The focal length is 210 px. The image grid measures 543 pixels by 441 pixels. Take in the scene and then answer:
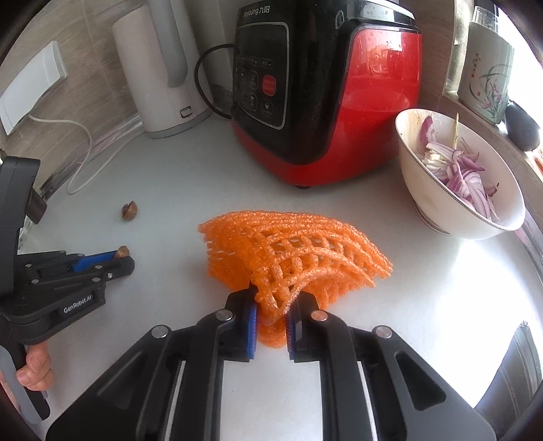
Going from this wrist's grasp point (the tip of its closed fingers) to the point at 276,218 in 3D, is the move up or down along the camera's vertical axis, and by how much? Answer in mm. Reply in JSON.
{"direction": "up", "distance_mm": 39}

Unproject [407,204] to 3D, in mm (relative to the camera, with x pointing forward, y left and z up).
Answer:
(186, -144, 19)

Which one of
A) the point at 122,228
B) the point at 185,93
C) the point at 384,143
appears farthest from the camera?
the point at 185,93

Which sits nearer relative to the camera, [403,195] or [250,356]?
[250,356]

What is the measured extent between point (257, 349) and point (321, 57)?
0.692 feet

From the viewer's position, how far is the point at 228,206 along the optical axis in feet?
0.678

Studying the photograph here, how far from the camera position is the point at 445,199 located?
0.335 feet

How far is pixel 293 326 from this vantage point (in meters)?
0.070

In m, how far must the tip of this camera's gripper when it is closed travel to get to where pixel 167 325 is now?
0.100

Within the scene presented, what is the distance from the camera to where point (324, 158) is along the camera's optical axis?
6.59 inches

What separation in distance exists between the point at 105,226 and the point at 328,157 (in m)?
0.277

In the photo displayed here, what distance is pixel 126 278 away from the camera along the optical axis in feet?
0.556

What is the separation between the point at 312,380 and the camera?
4.43 inches

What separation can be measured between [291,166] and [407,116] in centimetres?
13.5

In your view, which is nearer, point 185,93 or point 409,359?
point 409,359

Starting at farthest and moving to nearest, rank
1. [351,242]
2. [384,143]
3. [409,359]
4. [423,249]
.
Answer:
[384,143] → [423,249] → [351,242] → [409,359]

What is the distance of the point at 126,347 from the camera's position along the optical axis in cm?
12.9

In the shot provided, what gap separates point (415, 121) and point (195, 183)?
26.0 centimetres

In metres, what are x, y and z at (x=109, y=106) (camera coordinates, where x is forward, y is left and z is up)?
(0.306, 0.361, 0.262)

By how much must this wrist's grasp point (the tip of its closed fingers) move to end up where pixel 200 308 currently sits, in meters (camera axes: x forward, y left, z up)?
(0.021, 0.057, -0.031)

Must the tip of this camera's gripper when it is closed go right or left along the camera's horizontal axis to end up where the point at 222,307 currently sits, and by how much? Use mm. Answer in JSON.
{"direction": "left", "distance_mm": 39}

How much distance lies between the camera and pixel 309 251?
0.093 m

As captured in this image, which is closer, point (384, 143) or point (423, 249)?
point (423, 249)

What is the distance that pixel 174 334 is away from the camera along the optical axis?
6.6cm

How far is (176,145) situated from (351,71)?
0.274 metres

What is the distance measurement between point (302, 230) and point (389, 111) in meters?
0.154

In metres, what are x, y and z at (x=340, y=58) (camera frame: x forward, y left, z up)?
(0.106, -0.048, 0.114)
